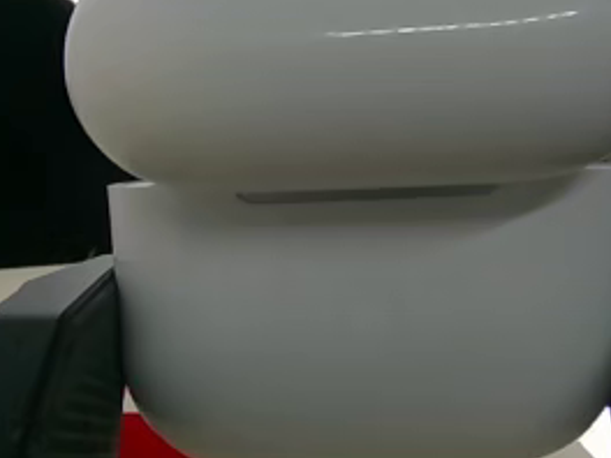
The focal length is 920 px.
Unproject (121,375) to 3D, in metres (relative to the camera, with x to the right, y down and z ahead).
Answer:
(-0.018, 0.015, 0.091)

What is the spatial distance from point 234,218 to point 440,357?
2.3 cm

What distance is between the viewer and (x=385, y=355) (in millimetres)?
85

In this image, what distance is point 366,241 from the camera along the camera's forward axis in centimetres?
8.5

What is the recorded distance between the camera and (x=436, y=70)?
0.074 m

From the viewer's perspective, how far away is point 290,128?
0.076 metres

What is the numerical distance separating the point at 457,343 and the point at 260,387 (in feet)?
0.062

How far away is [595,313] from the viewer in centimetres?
8.5

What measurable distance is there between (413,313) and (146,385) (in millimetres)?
27

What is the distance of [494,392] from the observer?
0.084 m

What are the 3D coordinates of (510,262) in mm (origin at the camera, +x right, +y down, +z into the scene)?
(19, 3, 84)

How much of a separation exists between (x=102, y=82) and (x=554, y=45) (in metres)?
0.038

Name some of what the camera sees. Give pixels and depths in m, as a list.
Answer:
- case (373, 274): 0.084 m

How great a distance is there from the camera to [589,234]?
0.279ft

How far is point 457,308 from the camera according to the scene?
0.084 m
